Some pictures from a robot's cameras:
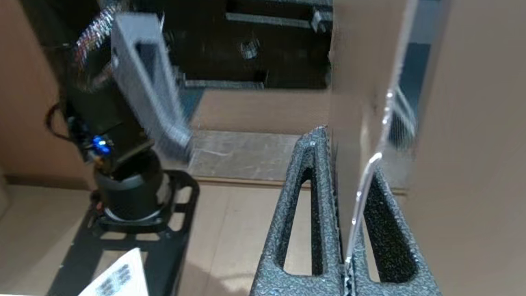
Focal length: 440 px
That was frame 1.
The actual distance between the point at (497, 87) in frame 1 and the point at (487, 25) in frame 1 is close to 0.11m.
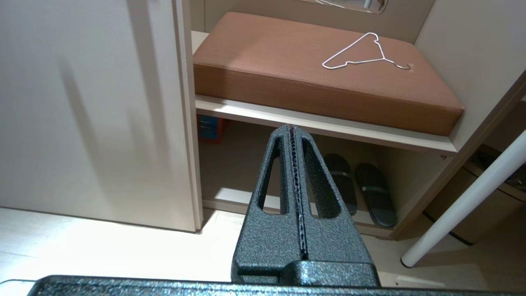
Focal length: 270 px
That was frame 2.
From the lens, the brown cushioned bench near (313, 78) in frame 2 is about 0.64m away.
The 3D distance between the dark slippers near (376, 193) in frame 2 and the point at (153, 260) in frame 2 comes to 0.77m.
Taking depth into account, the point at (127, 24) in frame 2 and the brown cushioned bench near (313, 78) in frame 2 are 0.40m apart.
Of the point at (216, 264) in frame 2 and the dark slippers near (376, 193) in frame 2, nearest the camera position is the point at (216, 264) in frame 2.
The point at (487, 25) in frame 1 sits 0.66m from the camera.
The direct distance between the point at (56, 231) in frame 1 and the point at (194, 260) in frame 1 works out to 0.44m.
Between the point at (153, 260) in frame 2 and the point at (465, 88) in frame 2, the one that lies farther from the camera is the point at (153, 260) in frame 2.
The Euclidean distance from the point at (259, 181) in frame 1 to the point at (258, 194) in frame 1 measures 0.05m.
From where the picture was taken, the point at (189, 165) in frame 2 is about 0.66m away.
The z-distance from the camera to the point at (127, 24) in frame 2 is 0.44m.
